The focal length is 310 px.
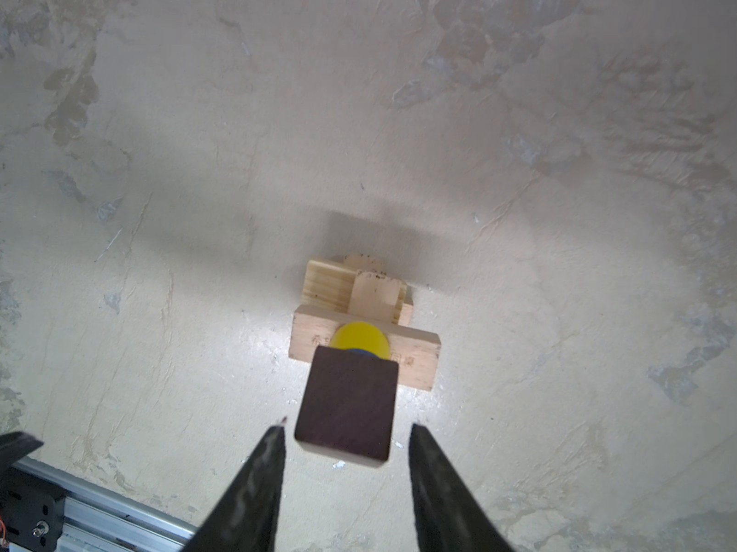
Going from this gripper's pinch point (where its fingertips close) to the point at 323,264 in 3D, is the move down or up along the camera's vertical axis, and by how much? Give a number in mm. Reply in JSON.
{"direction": "up", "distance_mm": 56}

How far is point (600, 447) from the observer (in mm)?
231

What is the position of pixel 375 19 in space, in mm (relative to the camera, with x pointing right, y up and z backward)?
(4, 153, -196)

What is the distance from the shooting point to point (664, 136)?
0.195 metres

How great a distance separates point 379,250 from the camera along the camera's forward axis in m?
0.221

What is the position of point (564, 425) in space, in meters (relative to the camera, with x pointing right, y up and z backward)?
(0.137, -0.098, -0.230)

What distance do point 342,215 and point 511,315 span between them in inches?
5.24

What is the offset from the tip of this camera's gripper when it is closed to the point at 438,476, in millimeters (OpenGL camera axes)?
(24, 5, 20)

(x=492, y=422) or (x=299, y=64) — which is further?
(x=492, y=422)

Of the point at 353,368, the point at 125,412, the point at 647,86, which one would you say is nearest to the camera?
the point at 353,368

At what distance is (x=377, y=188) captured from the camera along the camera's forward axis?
21.4 cm

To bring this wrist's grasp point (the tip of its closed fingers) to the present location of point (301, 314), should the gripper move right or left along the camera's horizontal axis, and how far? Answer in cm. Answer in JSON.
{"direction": "left", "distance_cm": 2.7}

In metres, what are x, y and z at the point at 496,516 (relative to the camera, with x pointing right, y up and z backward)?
(0.097, -0.172, -0.247)

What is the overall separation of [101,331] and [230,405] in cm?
12.8

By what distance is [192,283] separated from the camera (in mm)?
237

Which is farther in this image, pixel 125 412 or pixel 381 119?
pixel 125 412

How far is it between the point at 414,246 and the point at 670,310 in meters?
0.166

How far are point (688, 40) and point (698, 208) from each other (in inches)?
3.51

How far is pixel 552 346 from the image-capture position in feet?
0.727

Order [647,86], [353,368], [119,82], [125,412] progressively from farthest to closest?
[125,412] > [119,82] > [647,86] > [353,368]

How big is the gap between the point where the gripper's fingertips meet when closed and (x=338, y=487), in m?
0.198

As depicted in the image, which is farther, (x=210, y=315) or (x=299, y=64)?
(x=210, y=315)

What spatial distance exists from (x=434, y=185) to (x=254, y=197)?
128 mm

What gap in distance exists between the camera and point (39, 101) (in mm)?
223

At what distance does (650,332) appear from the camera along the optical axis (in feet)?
0.705

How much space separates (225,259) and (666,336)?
307mm

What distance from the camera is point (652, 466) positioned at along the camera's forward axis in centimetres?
23.0
